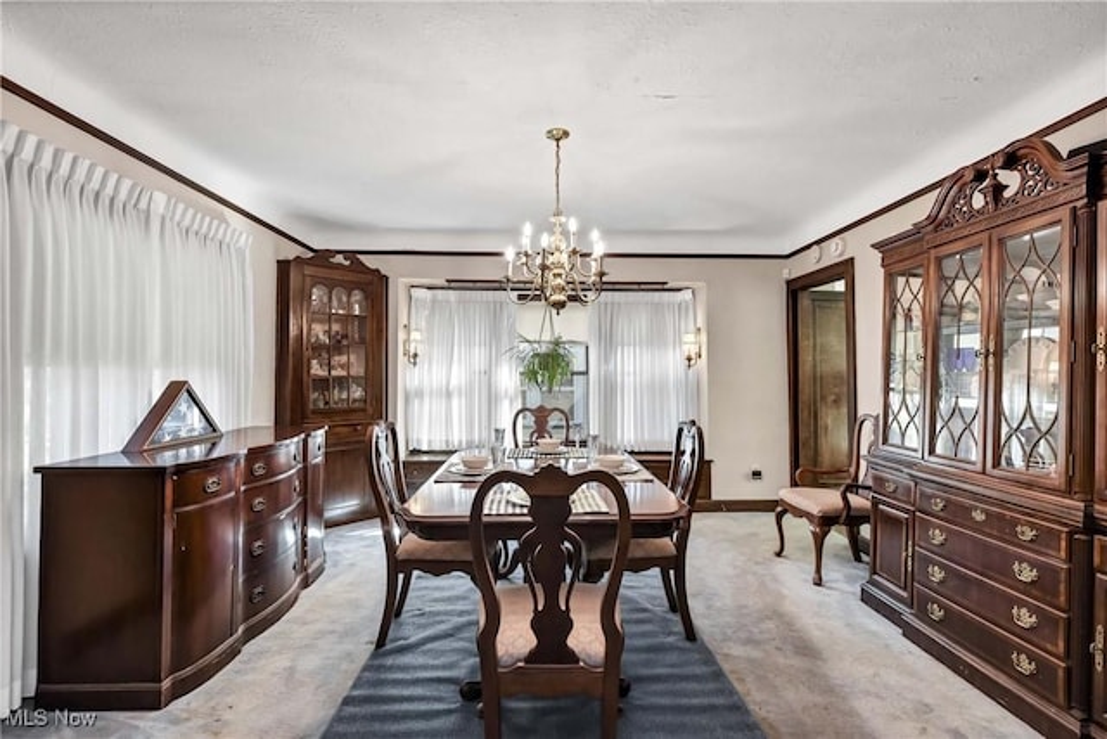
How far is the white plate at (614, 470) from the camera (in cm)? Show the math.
Endpoints: (591, 468), (639, 468)
Physical size ≈ 26.2 cm
Size in pixels = 639 - 591 = 48 px
Focal length ≈ 590 px
Distance = focal length * physical size / size in pixels = 590 * 26.2 / 48 = 322.0 cm
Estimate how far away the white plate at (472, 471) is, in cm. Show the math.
Endpoints: (449, 467), (489, 473)
Physical size ≈ 21.2 cm
Size in pixels = sqrt((489 - 449)^2 + (473 - 467)^2) = 40 px
Distance = focal length * physical size / size in pixels = 590 * 21.2 / 40 = 312.7 cm
